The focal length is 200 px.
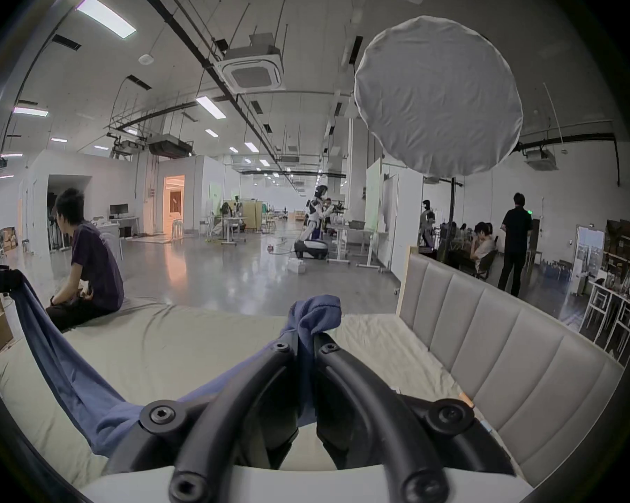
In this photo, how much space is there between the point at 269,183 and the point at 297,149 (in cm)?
200.4

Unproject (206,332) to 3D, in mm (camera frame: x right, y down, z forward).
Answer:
(-473, 357, 735)

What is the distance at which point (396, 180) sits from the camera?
315.8cm

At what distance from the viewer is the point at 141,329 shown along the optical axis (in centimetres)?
62.8

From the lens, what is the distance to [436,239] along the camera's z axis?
4352mm

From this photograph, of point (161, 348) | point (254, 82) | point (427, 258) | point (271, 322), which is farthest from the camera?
point (254, 82)

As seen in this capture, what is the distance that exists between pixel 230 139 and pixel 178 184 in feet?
8.690

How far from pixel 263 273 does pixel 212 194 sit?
17.096ft

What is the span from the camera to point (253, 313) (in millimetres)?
1854

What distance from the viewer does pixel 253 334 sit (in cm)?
78.4

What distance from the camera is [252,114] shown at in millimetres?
5253

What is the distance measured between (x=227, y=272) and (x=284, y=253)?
5.543 ft

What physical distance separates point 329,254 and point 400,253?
70.57 inches

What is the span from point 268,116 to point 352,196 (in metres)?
4.394

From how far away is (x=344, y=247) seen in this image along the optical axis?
14.855 ft

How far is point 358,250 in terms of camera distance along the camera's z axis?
514.7 cm

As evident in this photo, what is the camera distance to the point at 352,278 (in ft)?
10.167

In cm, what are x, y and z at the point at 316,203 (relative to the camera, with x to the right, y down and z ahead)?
(4.3, -99.2, 399.1)

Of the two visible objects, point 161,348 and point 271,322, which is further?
point 271,322

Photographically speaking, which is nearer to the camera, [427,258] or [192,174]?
[427,258]

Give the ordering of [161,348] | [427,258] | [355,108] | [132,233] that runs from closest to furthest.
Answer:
[161,348], [427,258], [355,108], [132,233]

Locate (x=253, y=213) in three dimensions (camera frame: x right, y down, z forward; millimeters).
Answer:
(-2187, -1356, 6708)

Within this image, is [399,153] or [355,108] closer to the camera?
[399,153]
